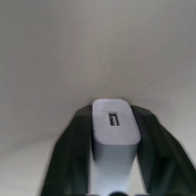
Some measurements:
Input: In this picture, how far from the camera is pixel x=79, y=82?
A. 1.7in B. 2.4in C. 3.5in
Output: C
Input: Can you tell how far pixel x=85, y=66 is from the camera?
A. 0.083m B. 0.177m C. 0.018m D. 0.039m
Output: A
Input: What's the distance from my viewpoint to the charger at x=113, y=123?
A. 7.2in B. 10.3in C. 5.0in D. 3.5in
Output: D
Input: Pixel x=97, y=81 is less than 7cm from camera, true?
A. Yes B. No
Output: B
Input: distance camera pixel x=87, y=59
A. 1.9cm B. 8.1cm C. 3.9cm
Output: B
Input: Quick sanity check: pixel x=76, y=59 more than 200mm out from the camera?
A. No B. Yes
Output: A
